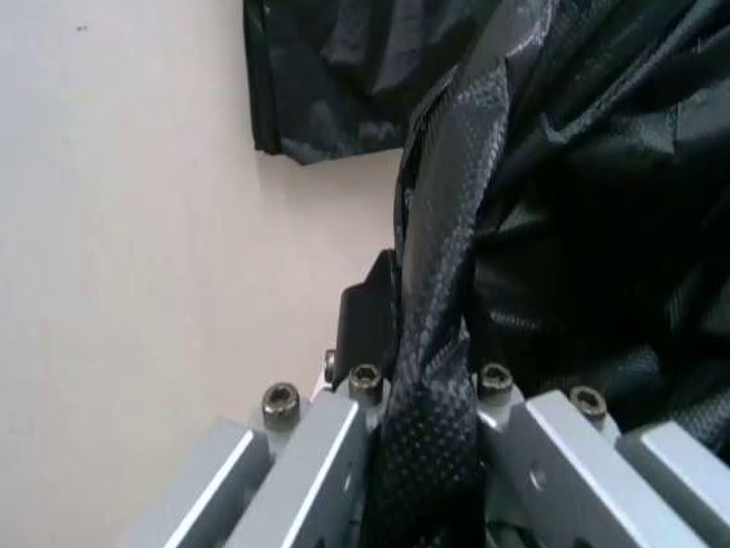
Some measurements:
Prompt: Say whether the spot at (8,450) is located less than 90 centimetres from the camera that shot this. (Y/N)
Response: Y.

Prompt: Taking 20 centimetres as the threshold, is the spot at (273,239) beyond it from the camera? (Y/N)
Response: Y.

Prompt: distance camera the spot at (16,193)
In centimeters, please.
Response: 37.7 centimetres.

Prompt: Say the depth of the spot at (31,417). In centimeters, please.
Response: 42.4 centimetres.

